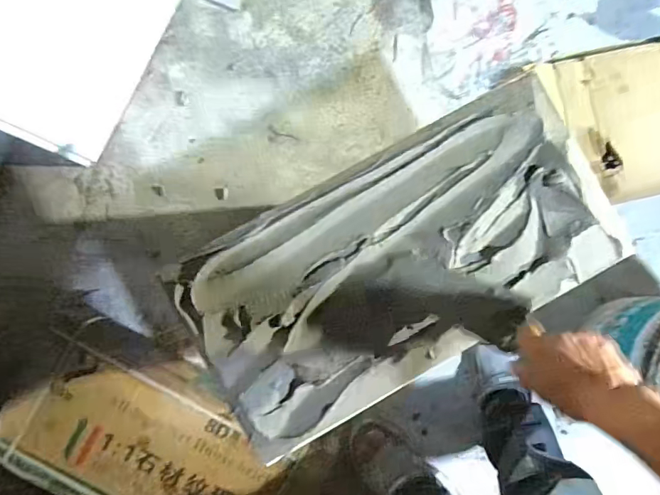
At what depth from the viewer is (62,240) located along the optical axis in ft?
3.723

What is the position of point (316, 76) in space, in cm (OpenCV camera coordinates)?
(-2.4, -37.7, 107.7)

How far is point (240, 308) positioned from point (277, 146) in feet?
1.715

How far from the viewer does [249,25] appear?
109.6cm

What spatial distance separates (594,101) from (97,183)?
1117 millimetres

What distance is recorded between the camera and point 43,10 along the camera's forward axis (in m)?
0.970

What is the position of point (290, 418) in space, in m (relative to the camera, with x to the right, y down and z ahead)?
(-0.050, 0.232, 0.646)

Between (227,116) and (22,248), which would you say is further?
(22,248)

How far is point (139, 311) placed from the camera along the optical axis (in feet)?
3.691

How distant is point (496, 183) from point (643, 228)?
0.635 metres

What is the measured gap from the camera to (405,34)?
1.061m

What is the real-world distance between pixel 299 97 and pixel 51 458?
0.912 m

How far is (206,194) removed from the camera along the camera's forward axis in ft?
3.650

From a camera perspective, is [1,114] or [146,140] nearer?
[1,114]

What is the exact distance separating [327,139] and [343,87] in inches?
4.84

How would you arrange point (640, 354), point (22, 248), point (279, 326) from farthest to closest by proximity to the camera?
point (22, 248) > point (640, 354) > point (279, 326)

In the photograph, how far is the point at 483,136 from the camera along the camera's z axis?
0.650 m

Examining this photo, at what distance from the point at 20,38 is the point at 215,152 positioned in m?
0.377

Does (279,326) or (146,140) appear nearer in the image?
(279,326)

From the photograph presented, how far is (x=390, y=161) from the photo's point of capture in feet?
2.181

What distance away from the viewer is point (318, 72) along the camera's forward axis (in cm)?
107.7

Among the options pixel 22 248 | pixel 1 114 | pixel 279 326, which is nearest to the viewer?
pixel 279 326

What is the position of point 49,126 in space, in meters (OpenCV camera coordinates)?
(-0.553, -0.240, 1.051)
